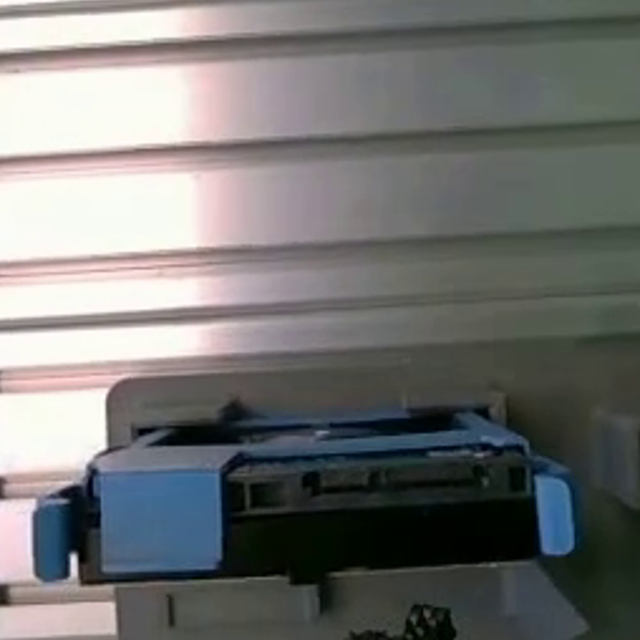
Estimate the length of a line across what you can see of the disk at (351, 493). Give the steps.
True size: about 11.1 cm
Edges: (54, 491), (573, 496)
Size in the image = sqrt((573 - 54)^2 + (496 - 491)^2) = 519 px
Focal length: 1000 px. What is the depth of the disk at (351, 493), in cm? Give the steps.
Depth = focal length * true size / size in the image = 1000 * 11.1 / 519 = 21.4 cm
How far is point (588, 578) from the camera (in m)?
0.36
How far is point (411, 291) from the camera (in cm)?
37.1
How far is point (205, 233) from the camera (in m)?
0.37
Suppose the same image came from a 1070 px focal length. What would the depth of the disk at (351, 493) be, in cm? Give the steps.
Depth = focal length * true size / size in the image = 1070 * 11.1 / 519 = 22.9 cm
